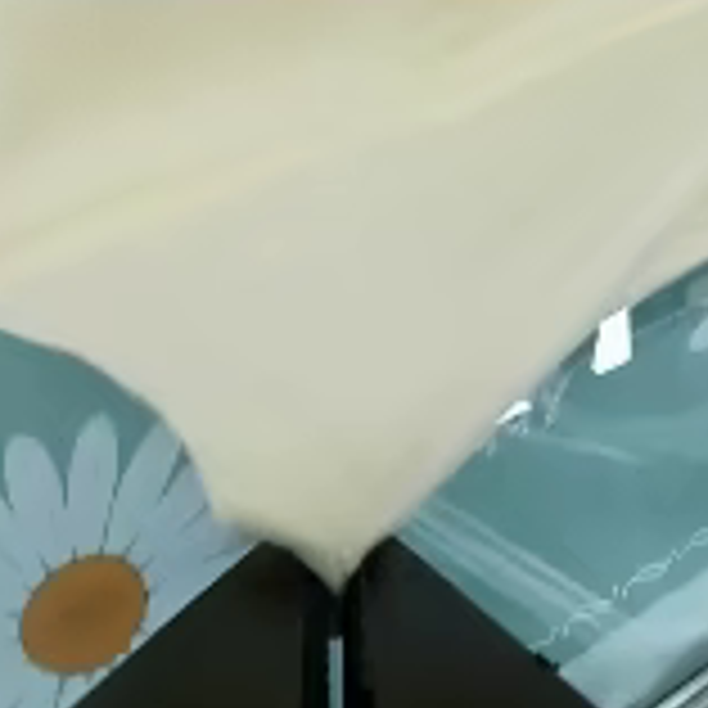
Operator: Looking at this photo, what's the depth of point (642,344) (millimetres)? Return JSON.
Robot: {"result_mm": 418}
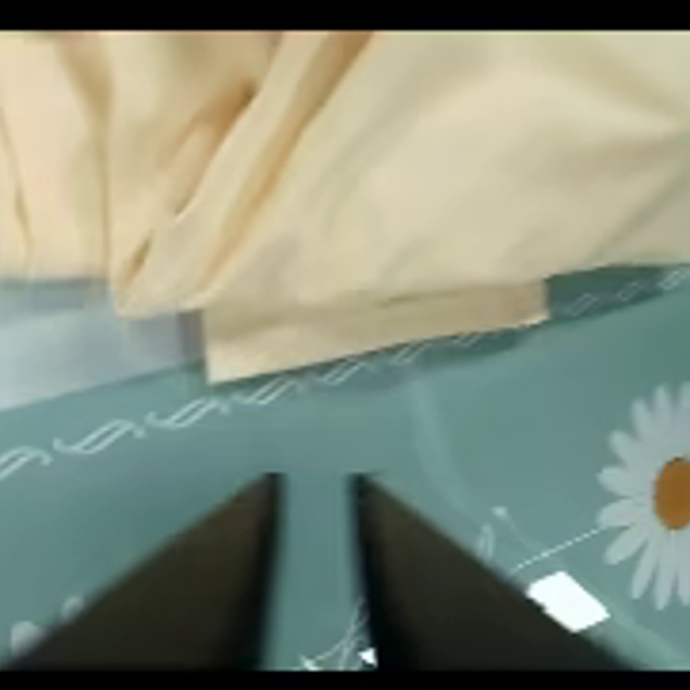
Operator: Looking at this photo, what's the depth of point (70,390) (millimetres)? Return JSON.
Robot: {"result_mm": 320}
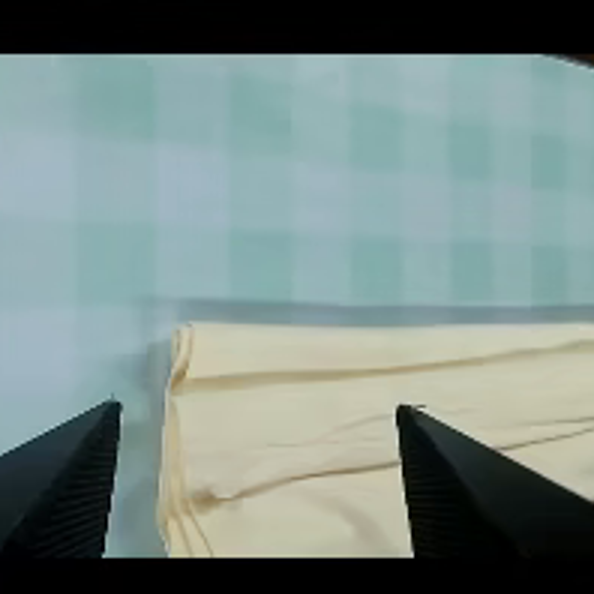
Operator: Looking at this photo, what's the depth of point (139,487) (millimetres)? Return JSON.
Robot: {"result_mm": 327}
